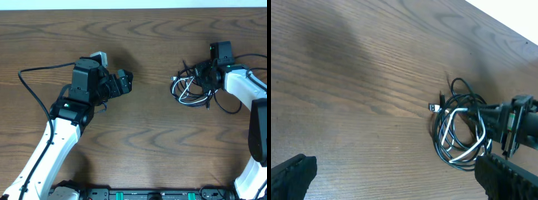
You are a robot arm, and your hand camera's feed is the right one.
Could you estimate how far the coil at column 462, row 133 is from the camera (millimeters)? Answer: 394mm.
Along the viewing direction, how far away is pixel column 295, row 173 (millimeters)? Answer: 78mm.
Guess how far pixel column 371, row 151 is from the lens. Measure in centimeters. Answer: 27.2cm.
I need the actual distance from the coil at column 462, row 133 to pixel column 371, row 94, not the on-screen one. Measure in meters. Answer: 0.220m.
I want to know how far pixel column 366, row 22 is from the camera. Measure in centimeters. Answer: 31.6cm.
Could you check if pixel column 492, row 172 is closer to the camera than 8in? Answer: Yes.
